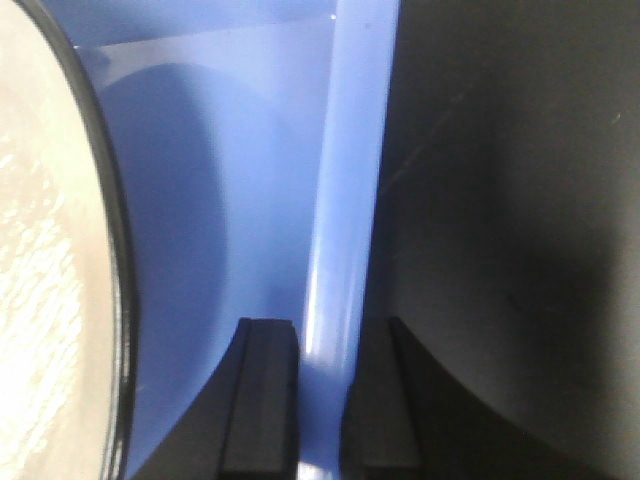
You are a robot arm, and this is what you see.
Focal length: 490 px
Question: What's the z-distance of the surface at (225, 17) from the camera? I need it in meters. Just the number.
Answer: 0.186

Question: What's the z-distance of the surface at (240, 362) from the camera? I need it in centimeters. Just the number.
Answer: 9.2

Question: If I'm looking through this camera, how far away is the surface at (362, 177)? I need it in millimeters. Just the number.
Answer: 102

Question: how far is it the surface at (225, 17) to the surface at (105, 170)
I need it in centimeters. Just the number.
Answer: 10.9

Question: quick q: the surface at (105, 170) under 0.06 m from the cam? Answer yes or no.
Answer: no

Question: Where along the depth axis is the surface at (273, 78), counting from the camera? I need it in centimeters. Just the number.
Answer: 18.3

